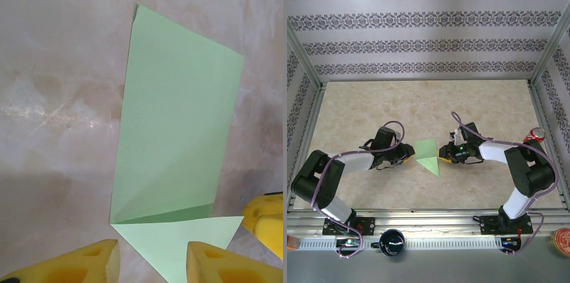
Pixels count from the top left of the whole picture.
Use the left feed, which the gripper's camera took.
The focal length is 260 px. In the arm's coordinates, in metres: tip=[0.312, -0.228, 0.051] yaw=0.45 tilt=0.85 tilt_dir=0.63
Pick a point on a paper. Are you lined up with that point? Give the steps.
Paper: pixel (175, 117)
Going straight down, the gripper lands at: (92, 217)
Gap right in the picture ≈ 0.056 m
Gap up in the picture ≈ 0.040 m
Picture right, in the arm's axes = (cos(yaw), sin(yaw)) = (cos(0.45), sin(0.45)) = (0.900, 0.435)
Picture up, in the arm's axes = (-sin(yaw), cos(yaw)) = (-0.435, 0.900)
Move = gap right * picture right + gap up * picture up = 0.056 * (0.900, 0.435) + 0.040 * (-0.435, 0.900) = (0.033, 0.060) m
Target = tip + move = (0.312, -0.228) + (0.033, 0.060) = (0.345, -0.168) m
Distance to move = sqrt(0.033^2 + 0.060^2) = 0.068 m
Lined up (within 0.02 m)? 0.068 >= 0.02, so no
